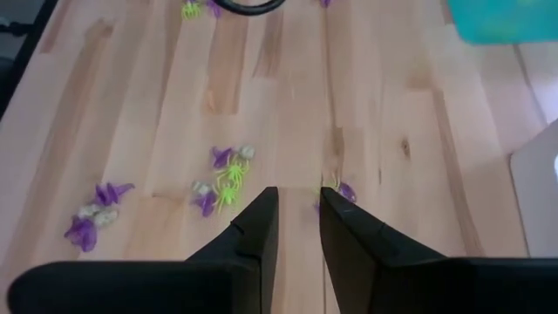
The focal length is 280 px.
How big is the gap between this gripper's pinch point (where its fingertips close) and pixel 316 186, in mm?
161

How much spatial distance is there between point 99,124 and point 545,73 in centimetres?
48.7

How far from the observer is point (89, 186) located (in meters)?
0.281

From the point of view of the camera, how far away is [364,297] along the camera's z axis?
67mm

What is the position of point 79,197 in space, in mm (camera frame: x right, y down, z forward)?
(-196, 42, 277)

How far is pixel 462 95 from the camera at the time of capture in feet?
0.973

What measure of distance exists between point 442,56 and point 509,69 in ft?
0.231

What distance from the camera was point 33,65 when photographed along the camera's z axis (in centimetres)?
34.9

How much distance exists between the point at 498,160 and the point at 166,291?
0.323 meters

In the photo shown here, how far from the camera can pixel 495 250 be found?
0.776ft

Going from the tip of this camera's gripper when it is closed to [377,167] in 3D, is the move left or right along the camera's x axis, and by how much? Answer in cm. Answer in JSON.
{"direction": "right", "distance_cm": 8.5}

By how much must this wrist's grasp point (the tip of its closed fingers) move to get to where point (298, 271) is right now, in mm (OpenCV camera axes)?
(7, 80, 130)

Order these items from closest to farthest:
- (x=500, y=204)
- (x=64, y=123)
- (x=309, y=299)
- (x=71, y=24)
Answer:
(x=309, y=299) < (x=500, y=204) < (x=64, y=123) < (x=71, y=24)

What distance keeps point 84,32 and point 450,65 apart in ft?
1.490

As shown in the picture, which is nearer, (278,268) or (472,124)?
(278,268)

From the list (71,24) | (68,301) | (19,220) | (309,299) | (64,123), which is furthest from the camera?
(71,24)

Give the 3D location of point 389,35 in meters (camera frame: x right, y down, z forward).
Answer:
(0.133, -0.143, 0.334)

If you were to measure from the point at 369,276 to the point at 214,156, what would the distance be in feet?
0.785

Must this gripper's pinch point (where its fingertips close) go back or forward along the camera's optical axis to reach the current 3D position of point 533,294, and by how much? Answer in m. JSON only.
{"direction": "back", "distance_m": 0.074}

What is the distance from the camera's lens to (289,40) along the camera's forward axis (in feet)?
1.118

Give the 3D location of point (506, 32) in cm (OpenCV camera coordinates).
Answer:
(25.5, -13.6, 31.1)

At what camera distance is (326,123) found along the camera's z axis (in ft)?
0.963

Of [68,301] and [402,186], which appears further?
[402,186]

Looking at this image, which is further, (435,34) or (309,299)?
(435,34)

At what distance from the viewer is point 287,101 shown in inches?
12.08

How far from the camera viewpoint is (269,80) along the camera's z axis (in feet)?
1.048

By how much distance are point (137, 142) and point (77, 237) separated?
104mm
